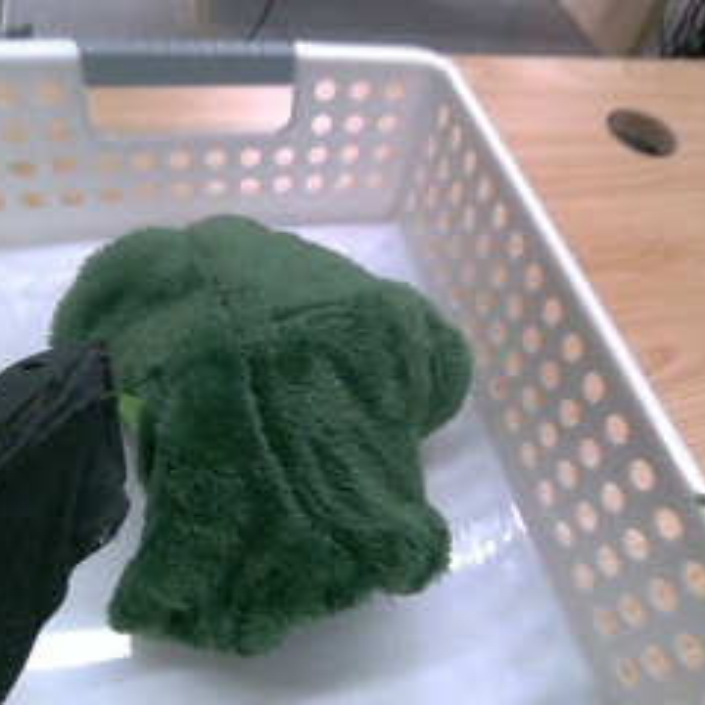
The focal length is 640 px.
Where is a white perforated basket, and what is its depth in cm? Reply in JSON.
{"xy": [600, 603], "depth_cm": 20.5}
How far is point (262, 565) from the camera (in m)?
0.163
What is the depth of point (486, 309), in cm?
25.4
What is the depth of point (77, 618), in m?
0.196
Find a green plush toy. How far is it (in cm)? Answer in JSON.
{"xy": [289, 359], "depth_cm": 16.3}
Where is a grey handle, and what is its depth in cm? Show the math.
Pixel: (151, 63)
Edges: (83, 63), (292, 63)
Size in pixels = 292 − 83 = 209 px
True size ≈ 7.6 cm
Depth = focal length × true size / size in pixels = 640 × 7.6 / 209 = 23.3 cm
